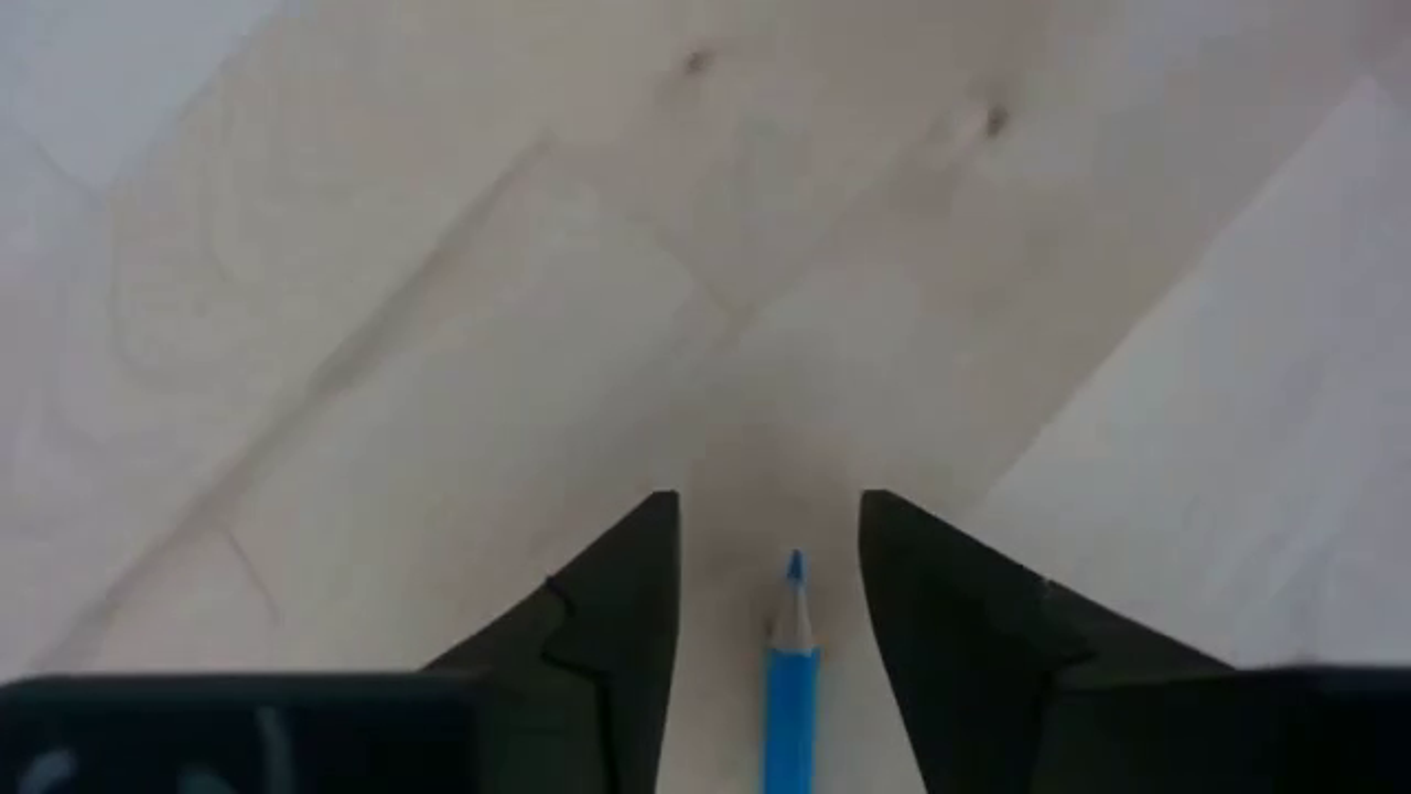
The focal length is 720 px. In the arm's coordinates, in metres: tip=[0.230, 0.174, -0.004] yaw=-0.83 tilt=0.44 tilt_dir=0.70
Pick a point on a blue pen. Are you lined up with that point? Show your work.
Blue pen: at (790, 680)
Going straight down, the gripper lands at: (771, 522)
Offset right in the picture ≈ 0.003 m
Offset up in the picture ≈ -0.025 m
Picture right, in the arm's axes = (cos(yaw), sin(yaw)) = (cos(-0.83), sin(-0.83)) = (0.675, -0.738)
Picture up, in the arm's axes = (-sin(yaw), cos(yaw)) = (0.738, 0.675)
Move = offset right * picture right + offset up * picture up = 0.003 * (0.675, -0.738) + (-0.025) * (0.738, 0.675) = (-0.016, -0.019) m
New position = tip + move = (0.230, 0.174) + (-0.016, -0.019) = (0.214, 0.155) m
Length of the move = sqrt((-0.016)^2 + (-0.019)^2) = 0.025 m
Lined up (within 0.02 m)? 0.025 >= 0.02, so no
